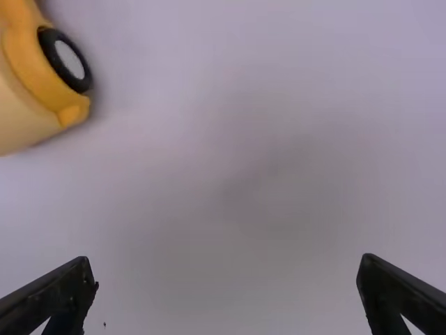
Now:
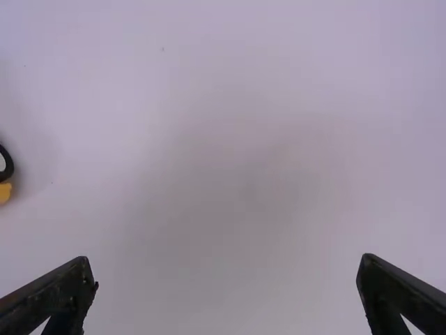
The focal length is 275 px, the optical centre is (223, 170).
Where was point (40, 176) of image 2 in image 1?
[121, 96]
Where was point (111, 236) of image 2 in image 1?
[200, 178]
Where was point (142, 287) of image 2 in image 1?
[231, 243]
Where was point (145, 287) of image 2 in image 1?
[236, 243]
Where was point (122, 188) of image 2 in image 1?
[218, 116]
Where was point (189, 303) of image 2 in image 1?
[286, 268]
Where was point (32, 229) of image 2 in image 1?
[110, 161]
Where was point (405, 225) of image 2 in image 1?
out of view
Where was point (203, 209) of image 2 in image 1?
[317, 152]
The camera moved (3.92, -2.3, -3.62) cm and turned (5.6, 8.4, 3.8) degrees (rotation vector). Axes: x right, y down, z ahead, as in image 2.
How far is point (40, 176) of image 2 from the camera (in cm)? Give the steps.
Same point in image 1: (121, 96)
Lens distortion: small
Without the rotation = (121, 96) rotated by (-5.6, -8.4, -3.8) degrees = (71, 129)
Disparity in y = 129 - 176 = -47 px
Pixels from centre = 129 - 170 = -41 px
Depth = (focal length * move down - pixels from centre * move ahead) / disparity = (275 * (-2.3) - (-41) * (-3.62)) / (-47) = (-632.5 - 148.42) / (-47) = -780.92 / (-47) = 16.6 cm
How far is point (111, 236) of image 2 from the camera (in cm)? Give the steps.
Same point in image 1: (200, 178)
Lens distortion: small
Without the rotation = (200, 178) rotated by (-5.6, -8.4, -3.8) degrees = (160, 209)
Disparity in x = 160 - 111 = 49 px
Pixels from centre = 160 - 223 = -63 px
Depth = (focal length * move right - pixels from centre * move ahead) / disparity = (275 * 3.92 - (-63) * (-3.62)) / 49 = (1078 - 228.06) / 49 = 849.94 / 49 = 17.3 cm
